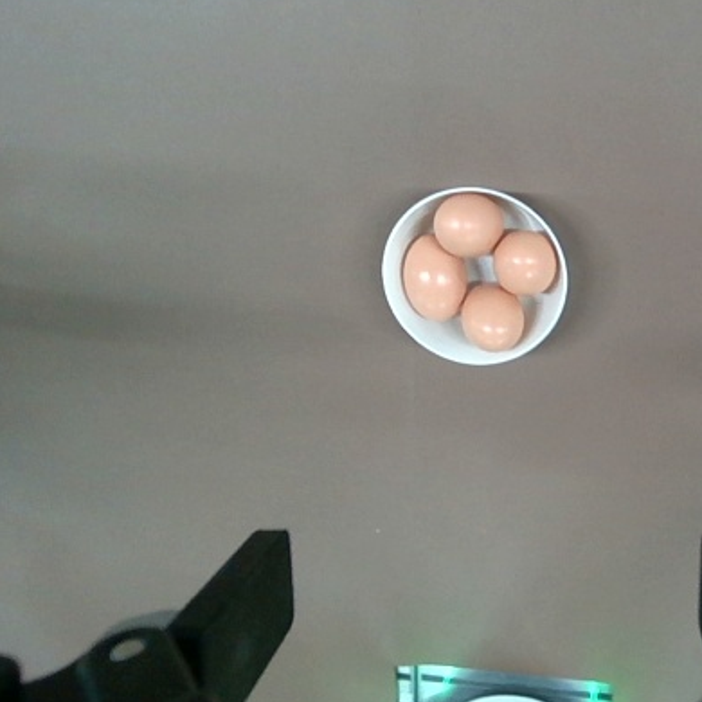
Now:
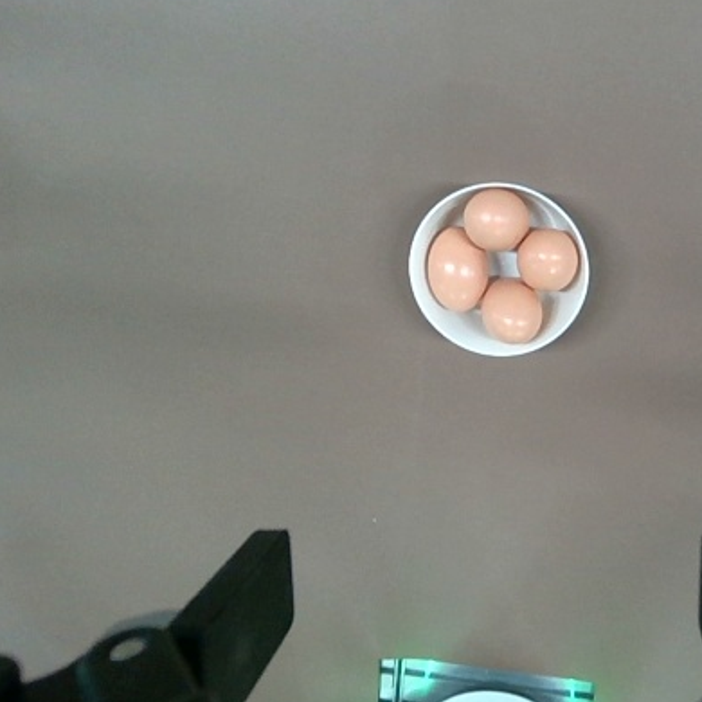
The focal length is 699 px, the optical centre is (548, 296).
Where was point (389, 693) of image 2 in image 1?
[408, 699]
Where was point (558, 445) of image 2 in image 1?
[555, 448]
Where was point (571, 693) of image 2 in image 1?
[591, 695]
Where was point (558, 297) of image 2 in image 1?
[542, 299]
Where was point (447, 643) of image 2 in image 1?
[460, 648]
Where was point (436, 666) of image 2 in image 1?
[452, 672]
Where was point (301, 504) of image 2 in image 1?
[302, 516]
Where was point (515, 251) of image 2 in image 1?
[491, 255]
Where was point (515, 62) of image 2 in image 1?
[478, 58]
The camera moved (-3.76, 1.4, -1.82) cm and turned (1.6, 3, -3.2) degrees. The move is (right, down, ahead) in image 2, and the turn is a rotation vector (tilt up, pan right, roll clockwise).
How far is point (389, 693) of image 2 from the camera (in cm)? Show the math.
Same point in image 1: (408, 699)
Lens distortion: small
Corrected for the turn = (408, 699) rotated by (-1.6, -3, 3.2) degrees = (343, 721)
Parallax in x = 343 - 389 = -46 px
Pixels from centre = 343 - 548 = -205 px
Depth = (focal length * move right - pixels from centre * move ahead) / parallax = (699 * (-3.76) - (-205) * (-1.82)) / (-46) = (-2628.24 - 373.1) / (-46) = -3001.34 / (-46) = 65.2 cm
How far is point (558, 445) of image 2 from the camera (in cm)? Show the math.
Same point in image 1: (555, 448)
Lens distortion: small
Corrected for the turn = (555, 448) rotated by (-1.6, -3, 3.2) degrees = (509, 468)
Parallax in x = 509 - 558 = -49 px
Pixels from centre = 509 - 548 = -39 px
Depth = (focal length * move right - pixels from centre * move ahead) / parallax = (699 * (-3.76) - (-39) * (-1.82)) / (-49) = (-2628.24 - 70.98) / (-49) = -2699.22 / (-49) = 55.1 cm
